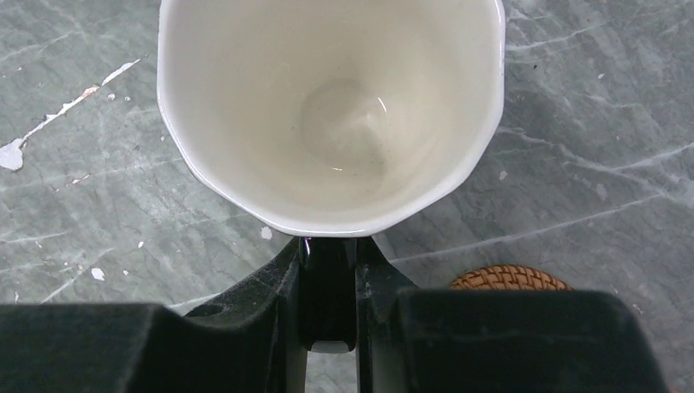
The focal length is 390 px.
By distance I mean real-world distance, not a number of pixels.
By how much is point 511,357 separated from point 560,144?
8.21 inches

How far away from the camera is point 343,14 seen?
0.417ft

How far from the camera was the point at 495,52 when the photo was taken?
0.327 feet

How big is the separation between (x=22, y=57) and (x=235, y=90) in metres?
0.18

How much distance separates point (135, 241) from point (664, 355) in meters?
0.29

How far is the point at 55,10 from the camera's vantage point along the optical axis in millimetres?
209

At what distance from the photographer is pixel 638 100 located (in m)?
0.21

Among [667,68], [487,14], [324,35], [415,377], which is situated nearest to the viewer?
[415,377]

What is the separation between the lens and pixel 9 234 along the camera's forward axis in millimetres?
212

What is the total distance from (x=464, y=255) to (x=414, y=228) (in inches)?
1.20

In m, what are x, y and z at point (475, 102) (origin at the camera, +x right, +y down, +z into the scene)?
(0.036, -0.027, 0.110)

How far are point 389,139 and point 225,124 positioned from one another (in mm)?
72

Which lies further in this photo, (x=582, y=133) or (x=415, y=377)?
(x=582, y=133)

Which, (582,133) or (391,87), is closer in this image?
(391,87)

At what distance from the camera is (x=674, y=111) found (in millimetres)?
206

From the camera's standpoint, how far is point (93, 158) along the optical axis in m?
0.21

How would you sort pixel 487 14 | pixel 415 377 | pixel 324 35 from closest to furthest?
1. pixel 415 377
2. pixel 487 14
3. pixel 324 35

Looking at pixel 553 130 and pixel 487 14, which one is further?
pixel 553 130

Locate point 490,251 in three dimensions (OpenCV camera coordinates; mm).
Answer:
(77, 29, 209)

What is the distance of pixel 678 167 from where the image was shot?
0.21 meters

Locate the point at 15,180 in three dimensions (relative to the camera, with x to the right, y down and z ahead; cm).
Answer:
(-18.0, -0.9, 21.2)

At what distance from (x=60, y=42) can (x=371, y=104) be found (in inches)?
7.00

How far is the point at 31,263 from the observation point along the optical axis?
0.698 feet
